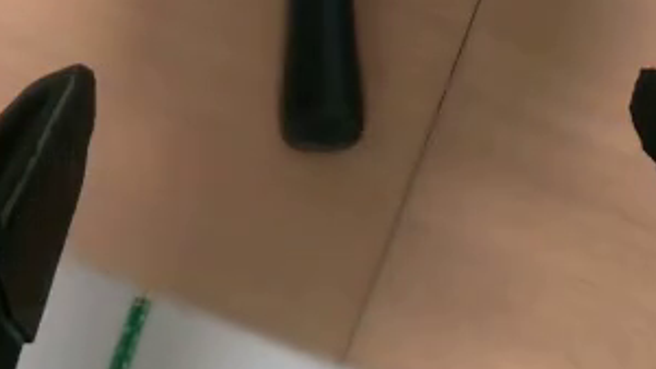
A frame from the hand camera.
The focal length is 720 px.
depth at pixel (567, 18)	200mm
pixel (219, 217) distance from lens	191mm
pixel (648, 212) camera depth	200mm
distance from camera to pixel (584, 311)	198mm
